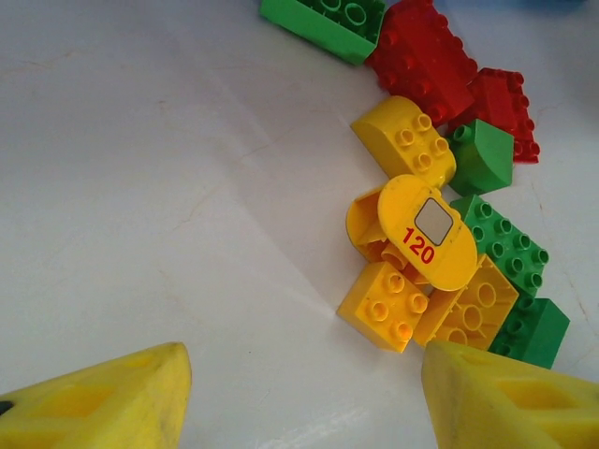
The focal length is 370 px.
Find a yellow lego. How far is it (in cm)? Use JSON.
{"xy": [398, 135], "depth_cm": 19.2}
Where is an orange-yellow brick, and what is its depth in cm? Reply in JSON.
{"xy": [384, 304], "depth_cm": 16.9}
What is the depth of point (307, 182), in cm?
19.1
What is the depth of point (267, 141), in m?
0.19
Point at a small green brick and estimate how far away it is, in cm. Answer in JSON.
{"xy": [520, 259], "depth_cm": 20.6}
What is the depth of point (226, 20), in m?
0.19
